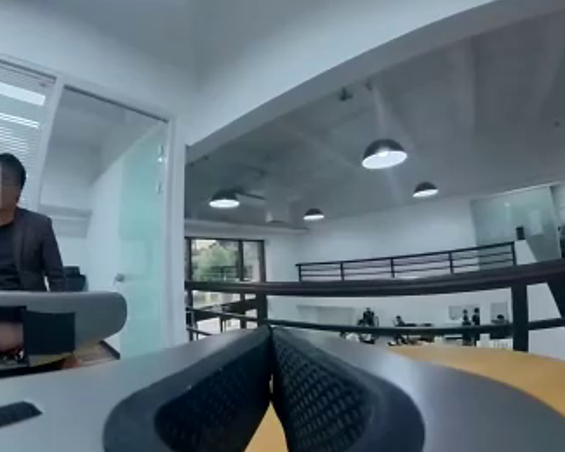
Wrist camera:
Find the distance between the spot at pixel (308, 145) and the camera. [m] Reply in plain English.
It's about 4.84m away.
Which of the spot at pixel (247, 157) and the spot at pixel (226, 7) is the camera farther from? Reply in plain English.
That's the spot at pixel (247, 157).
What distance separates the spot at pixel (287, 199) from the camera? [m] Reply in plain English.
About 5.48m from the camera.
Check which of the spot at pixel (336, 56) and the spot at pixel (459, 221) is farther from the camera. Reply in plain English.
Farther: the spot at pixel (459, 221)
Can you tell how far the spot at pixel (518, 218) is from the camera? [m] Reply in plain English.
4.61m.
